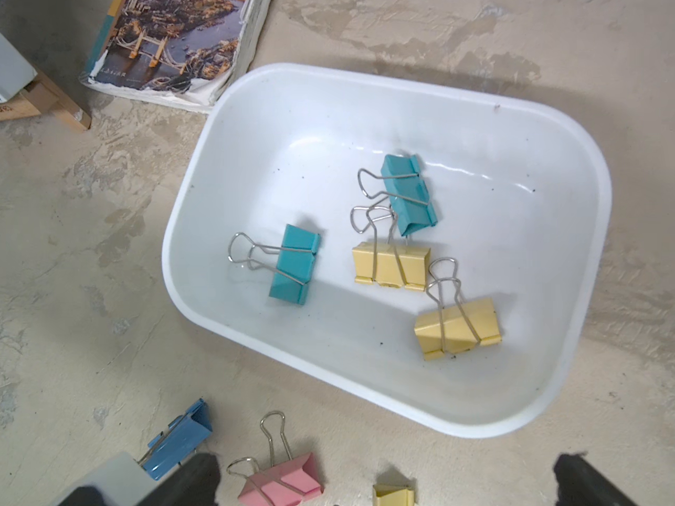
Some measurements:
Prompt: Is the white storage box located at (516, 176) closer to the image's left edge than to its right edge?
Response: no

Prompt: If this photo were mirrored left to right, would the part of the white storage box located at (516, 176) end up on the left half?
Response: yes

